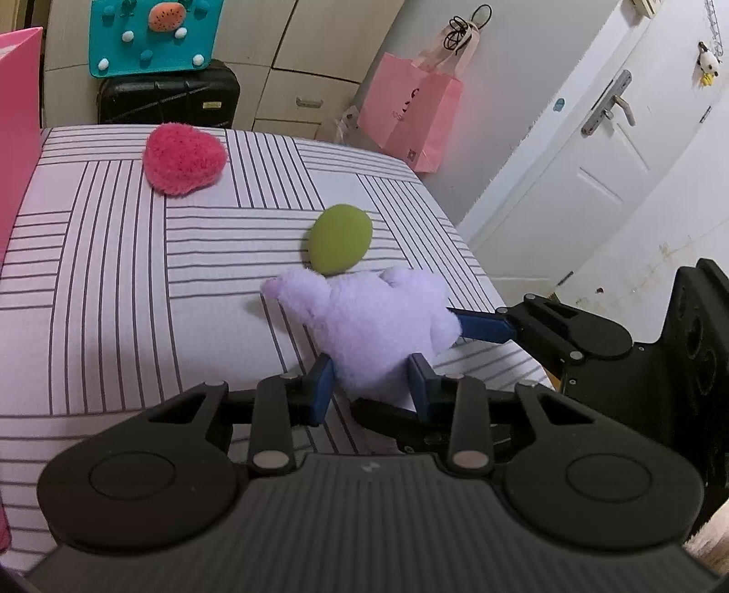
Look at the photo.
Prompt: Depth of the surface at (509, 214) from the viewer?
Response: 860 millimetres.

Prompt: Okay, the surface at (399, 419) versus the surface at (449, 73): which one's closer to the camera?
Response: The surface at (399, 419).

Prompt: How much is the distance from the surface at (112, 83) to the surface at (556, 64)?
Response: 955 millimetres.

